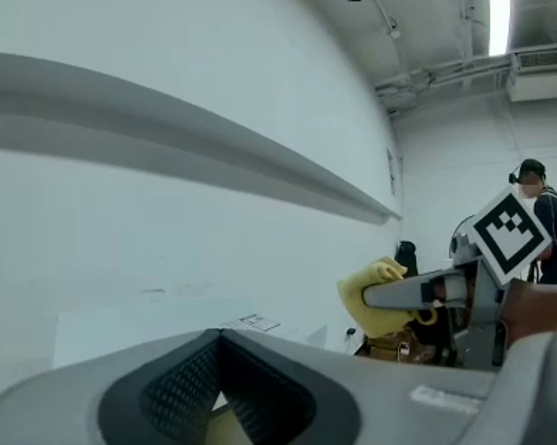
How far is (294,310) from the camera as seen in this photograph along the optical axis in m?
1.059

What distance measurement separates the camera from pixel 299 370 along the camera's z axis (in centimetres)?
7.2

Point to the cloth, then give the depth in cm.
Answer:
(358, 302), 24.7 cm

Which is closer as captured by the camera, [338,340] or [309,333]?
[309,333]

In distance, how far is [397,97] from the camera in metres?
2.842

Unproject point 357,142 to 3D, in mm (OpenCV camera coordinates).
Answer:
(586, -567, 1549)

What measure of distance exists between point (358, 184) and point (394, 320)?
134.6cm

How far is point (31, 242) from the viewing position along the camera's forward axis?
10.80 inches

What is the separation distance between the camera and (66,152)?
347mm

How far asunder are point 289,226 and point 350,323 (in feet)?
3.793

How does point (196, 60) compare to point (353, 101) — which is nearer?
point (196, 60)

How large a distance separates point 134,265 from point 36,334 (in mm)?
313

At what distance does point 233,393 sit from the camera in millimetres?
87

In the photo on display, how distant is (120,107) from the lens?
1.406 ft

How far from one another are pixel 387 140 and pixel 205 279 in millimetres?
2837

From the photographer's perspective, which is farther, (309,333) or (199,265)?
(199,265)

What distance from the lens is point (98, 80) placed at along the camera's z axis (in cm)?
31.4

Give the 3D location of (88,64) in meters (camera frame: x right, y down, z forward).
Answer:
(-0.365, -0.346, 0.272)
